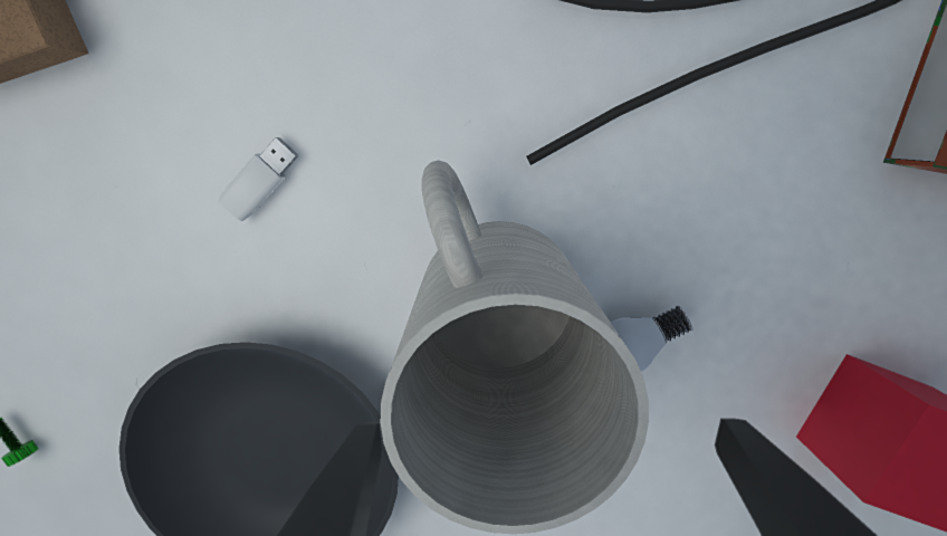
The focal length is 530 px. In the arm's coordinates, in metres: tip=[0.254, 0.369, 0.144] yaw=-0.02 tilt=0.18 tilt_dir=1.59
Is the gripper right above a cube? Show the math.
Cube: pixel (883, 440)
Going straight down, the gripper lands at: (509, 264)
Error right in the picture ≈ 0.162 m
Error up in the picture ≈ -0.072 m
Picture right, in the arm's axes = (cos(yaw), sin(yaw)) = (cos(-0.02), sin(-0.02)) = (1.000, -0.020)
Picture up, in the arm's axes = (-sin(yaw), cos(yaw)) = (0.020, 1.000)
Move = error right · picture right + error up · picture up = 0.162 · (1.000, -0.020) + (-0.072) · (0.020, 1.000) = (0.161, -0.075) m
Target = tip + move = (0.254, 0.369) + (0.161, -0.075) = (0.415, 0.294) m
Distance to move = √(0.161² + (-0.075)²) = 0.178 m
Lined up (within 0.02 m)? 0.178 ≥ 0.02, so no
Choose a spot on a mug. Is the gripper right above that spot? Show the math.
Mug: pixel (508, 379)
Going straight down, the gripper lands at: (509, 264)
Error right in the picture ≈ -0.001 m
Error up in the picture ≈ -0.054 m
Picture right, in the arm's axes = (cos(yaw), sin(yaw)) = (cos(-0.02), sin(-0.02)) = (1.000, -0.020)
Picture up, in the arm's axes = (-sin(yaw), cos(yaw)) = (0.020, 1.000)
Move = error right · picture right + error up · picture up = -0.001 · (1.000, -0.020) + (-0.054) · (0.020, 1.000) = (-0.002, -0.054) m
Target = tip + move = (0.254, 0.369) + (-0.002, -0.054) = (0.252, 0.315) m
Distance to move = √((-0.002)² + (-0.054)²) = 0.054 m
Lined up (within 0.02 m)? 0.054 ≥ 0.02, so no
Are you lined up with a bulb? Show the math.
Bulb: pixel (651, 333)
Going straight down, the gripper lands at: (509, 264)
Error right in the picture ≈ 0.065 m
Error up in the picture ≈ -0.030 m
Picture right, in the arm's axes = (cos(yaw), sin(yaw)) = (cos(-0.02), sin(-0.02)) = (1.000, -0.020)
Picture up, in the arm's axes = (-sin(yaw), cos(yaw)) = (0.020, 1.000)
Move = error right · picture right + error up · picture up = 0.065 · (1.000, -0.020) + (-0.030) · (0.020, 1.000) = (0.064, -0.031) m
Target = tip + move = (0.254, 0.369) + (0.064, -0.031) = (0.318, 0.338) m
Distance to move = √(0.064² + (-0.031)²) = 0.071 m
Lined up (within 0.02 m)? 0.071 ≥ 0.02, so no
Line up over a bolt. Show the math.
Bolt: pixel (15, 446)
Going straight down, the gripper lands at: (509, 264)
Error right in the picture ≈ -0.259 m
Error up in the picture ≈ -0.094 m
Picture right, in the arm's axes = (cos(yaw), sin(yaw)) = (cos(-0.02), sin(-0.02)) = (1.000, -0.020)
Picture up, in the arm's axes = (-sin(yaw), cos(yaw)) = (0.020, 1.000)
Move = error right · picture right + error up · picture up = -0.259 · (1.000, -0.020) + (-0.094) · (0.020, 1.000) = (-0.261, -0.089) m
Target = tip + move = (0.254, 0.369) + (-0.261, -0.089) = (-0.007, 0.280) m
Distance to move = √((-0.261)² + (-0.089)²) = 0.276 m
Lined up before the move (within 0.02 m)? 0.276 ≥ 0.02, so no
